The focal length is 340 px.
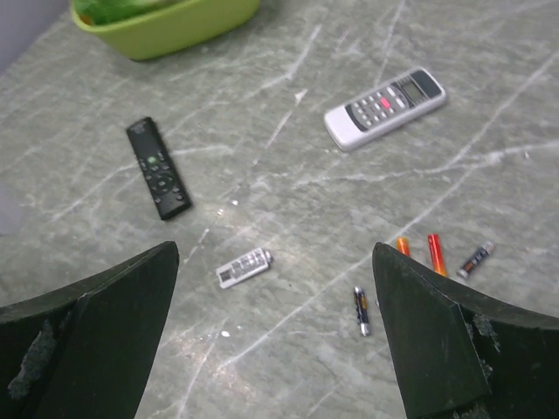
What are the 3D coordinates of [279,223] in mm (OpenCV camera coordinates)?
(-7, 17, 376)

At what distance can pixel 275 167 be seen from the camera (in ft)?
1.323

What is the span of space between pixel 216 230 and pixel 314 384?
18.8cm

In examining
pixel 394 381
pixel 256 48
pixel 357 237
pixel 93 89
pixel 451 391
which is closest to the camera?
pixel 451 391

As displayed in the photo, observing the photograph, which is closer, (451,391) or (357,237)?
(451,391)

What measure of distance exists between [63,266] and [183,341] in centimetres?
18.8

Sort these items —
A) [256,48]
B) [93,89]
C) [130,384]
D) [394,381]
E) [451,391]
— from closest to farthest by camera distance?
1. [451,391]
2. [130,384]
3. [394,381]
4. [256,48]
5. [93,89]

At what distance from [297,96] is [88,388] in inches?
15.93

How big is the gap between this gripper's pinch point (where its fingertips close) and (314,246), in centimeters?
21.3

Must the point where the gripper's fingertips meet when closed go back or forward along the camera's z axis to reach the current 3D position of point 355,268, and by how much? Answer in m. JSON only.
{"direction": "forward", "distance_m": 0.192}

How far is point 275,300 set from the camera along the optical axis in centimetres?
34.5

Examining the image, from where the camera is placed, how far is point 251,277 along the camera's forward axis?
0.359 metres

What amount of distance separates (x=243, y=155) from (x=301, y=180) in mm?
82

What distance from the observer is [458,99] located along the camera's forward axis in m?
0.390

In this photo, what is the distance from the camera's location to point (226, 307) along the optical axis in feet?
1.154

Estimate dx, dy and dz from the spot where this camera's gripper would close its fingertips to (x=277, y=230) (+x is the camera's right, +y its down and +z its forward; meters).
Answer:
(-0.004, 0.006, 0.224)

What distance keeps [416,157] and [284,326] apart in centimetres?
22.7

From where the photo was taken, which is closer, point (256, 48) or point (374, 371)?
point (374, 371)

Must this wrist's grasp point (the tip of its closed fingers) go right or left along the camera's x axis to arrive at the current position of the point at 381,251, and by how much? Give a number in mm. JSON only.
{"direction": "right", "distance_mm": 43}

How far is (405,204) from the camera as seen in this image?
35.6 cm

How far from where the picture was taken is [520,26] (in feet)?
1.351

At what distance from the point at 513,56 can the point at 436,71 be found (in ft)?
0.286

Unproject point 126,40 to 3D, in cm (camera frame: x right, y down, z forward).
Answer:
(-21.7, -22.7, 46.1)

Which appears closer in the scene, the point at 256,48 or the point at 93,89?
the point at 256,48

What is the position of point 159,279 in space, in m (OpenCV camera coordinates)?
(-0.047, 0.027, 0.127)

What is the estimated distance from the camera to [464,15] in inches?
17.13

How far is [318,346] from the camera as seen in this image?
321mm
